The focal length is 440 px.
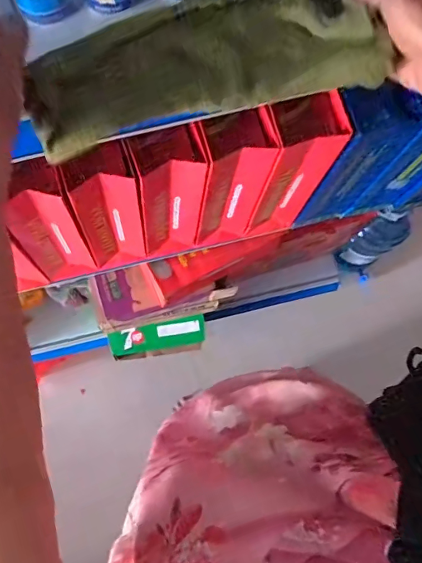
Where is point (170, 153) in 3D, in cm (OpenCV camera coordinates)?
(-4.8, -14.4, 51.1)

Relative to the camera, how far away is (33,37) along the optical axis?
0.407 metres

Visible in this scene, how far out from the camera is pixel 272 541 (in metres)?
0.225

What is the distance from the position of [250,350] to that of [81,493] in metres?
0.731

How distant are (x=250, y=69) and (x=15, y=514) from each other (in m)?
0.361

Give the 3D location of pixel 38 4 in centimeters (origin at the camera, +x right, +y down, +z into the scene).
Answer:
(-14.6, -23.2, 37.9)

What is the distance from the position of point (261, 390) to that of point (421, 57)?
28.3 cm

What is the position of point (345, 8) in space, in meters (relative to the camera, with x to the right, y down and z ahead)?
(0.097, -0.199, 0.352)

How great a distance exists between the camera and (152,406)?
139.9 cm

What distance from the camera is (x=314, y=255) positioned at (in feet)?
3.947

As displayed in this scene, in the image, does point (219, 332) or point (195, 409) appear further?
point (219, 332)

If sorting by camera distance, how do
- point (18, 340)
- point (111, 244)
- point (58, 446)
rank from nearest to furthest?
point (18, 340) → point (111, 244) → point (58, 446)

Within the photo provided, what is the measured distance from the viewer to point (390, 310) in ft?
4.630

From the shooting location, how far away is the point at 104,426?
132.2 centimetres

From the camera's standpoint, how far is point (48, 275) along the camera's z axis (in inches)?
26.23

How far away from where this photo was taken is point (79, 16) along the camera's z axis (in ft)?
1.336

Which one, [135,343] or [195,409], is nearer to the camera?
[195,409]

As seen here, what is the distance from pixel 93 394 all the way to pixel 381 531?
3.964ft

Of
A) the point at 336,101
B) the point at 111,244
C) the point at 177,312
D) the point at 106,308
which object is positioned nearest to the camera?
the point at 336,101

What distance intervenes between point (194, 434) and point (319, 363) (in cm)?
121.2

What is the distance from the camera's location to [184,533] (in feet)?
0.814

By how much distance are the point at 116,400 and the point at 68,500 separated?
32.3cm

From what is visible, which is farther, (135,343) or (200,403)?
(135,343)
